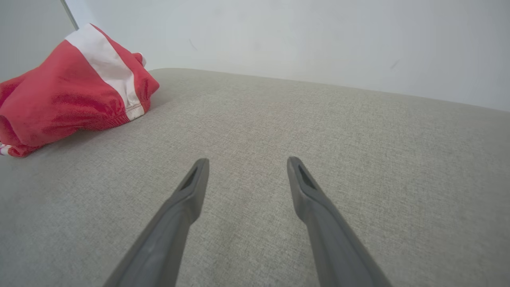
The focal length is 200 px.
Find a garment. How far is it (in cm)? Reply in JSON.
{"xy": [67, 96], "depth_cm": 21.6}
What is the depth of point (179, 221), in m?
0.074
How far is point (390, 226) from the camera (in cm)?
12.6
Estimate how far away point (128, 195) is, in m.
0.183
